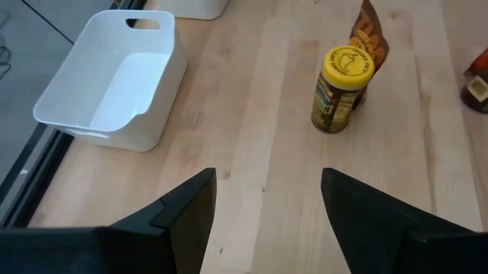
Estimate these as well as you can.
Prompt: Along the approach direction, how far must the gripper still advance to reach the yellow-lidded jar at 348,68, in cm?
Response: 15.1 cm.

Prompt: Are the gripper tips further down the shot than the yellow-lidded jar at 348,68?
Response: Yes.

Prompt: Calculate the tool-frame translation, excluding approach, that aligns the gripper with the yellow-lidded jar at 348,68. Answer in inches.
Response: 3.5 in to the right, 1.5 in up.

